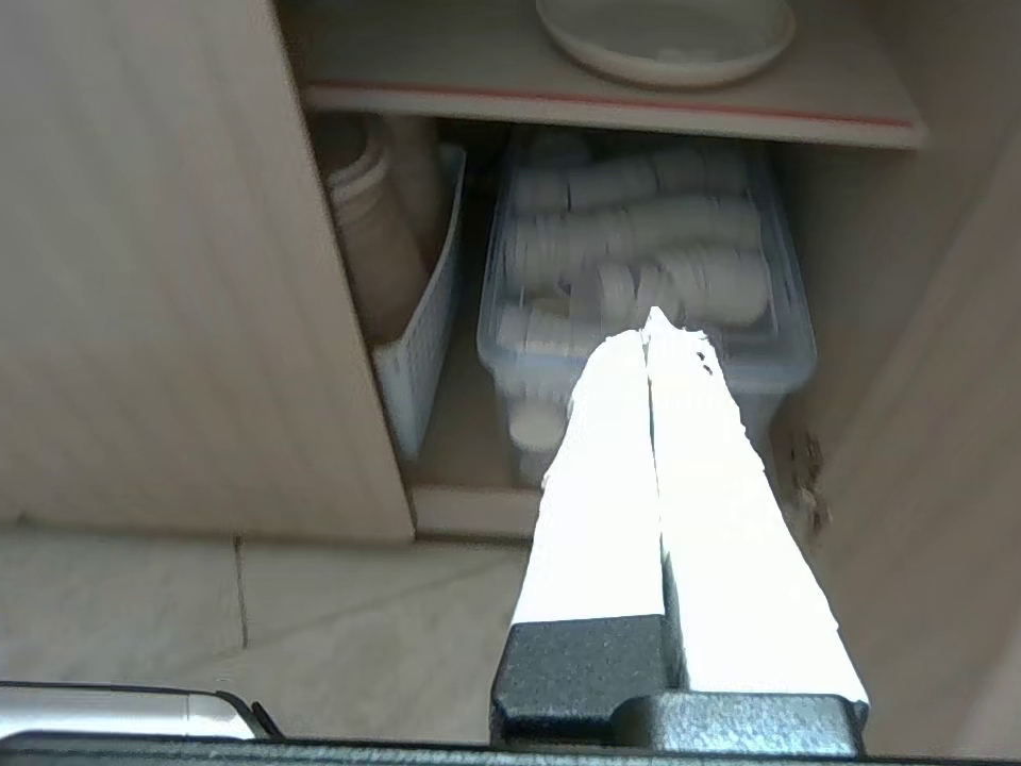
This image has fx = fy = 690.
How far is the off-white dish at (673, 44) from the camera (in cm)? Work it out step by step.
True size ≈ 17.5 cm
Opposite edges: (557, 44), (788, 44)
Apparent size = 788 - 557 = 231 px
Depth = focal length × true size / apparent size = 690 × 17.5 / 231 = 52.3 cm
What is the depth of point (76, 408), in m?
0.57
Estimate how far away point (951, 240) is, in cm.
44.9
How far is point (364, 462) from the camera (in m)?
0.63
